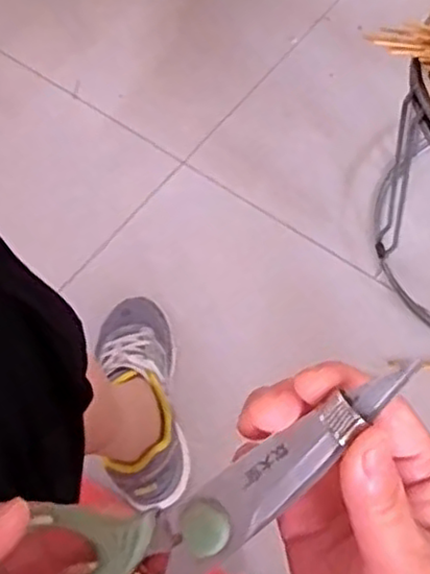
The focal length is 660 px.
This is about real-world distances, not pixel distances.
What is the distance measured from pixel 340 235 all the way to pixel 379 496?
2.273 feet

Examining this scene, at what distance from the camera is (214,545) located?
0.238 m

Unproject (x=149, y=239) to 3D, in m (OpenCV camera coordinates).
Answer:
(-0.089, -0.072, 0.968)

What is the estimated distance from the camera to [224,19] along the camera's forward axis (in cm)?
113.5

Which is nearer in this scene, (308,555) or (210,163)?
(308,555)

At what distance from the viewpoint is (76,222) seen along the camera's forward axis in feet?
3.303

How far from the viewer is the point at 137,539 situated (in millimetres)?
251

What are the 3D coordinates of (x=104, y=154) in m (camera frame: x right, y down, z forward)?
(-0.164, -0.206, 1.037)

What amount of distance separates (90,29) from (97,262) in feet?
3.964

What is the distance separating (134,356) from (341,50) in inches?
23.78

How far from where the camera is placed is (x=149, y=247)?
960 mm

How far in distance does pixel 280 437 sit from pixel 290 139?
83.5cm

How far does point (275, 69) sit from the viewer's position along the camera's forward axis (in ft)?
3.437

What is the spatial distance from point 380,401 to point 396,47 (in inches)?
18.06

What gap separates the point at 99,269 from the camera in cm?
95.7

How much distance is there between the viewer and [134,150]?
3.348 feet

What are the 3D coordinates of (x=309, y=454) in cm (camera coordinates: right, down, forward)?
(3.2, 5.5, 22.8)

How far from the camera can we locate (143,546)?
252mm

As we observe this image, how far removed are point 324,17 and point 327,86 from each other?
0.142 meters
